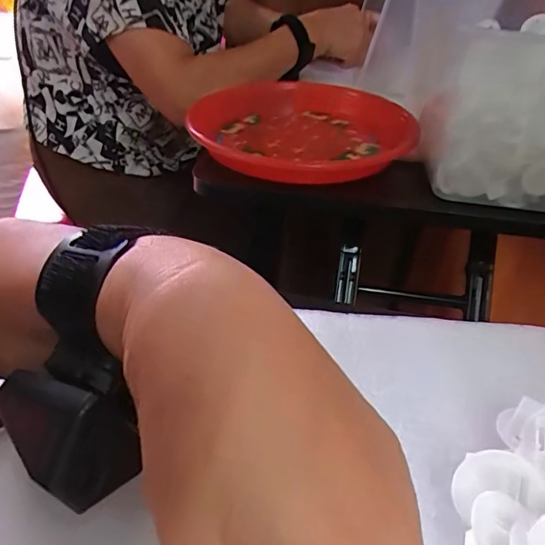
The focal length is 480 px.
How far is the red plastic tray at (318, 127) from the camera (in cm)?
51.5
